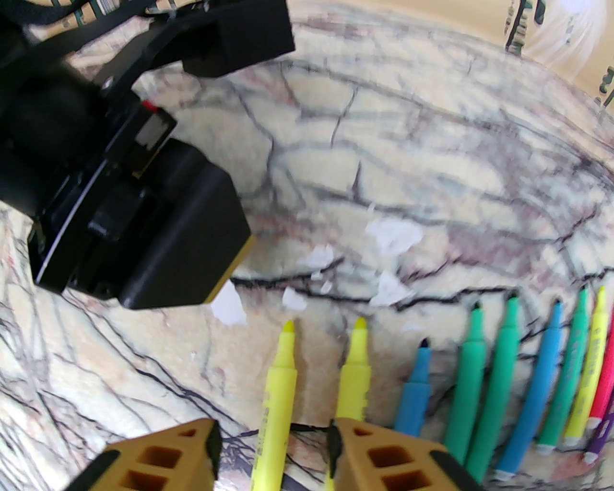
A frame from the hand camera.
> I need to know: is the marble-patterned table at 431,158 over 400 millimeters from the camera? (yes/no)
no
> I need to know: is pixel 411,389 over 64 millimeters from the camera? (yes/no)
yes
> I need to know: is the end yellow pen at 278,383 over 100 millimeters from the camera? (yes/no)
yes
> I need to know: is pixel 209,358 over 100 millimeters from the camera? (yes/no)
yes
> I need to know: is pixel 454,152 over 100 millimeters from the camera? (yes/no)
yes
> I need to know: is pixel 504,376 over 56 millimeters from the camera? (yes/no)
yes
